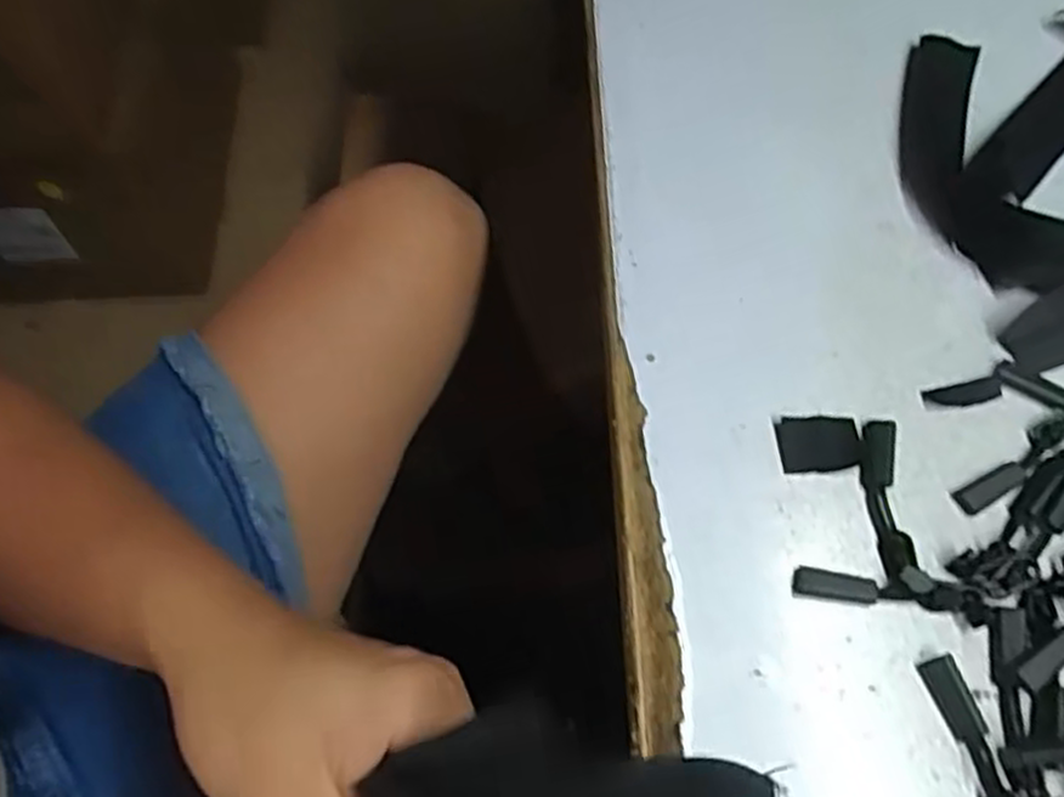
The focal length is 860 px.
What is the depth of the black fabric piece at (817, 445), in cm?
28.9
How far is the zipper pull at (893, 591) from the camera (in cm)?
26.5
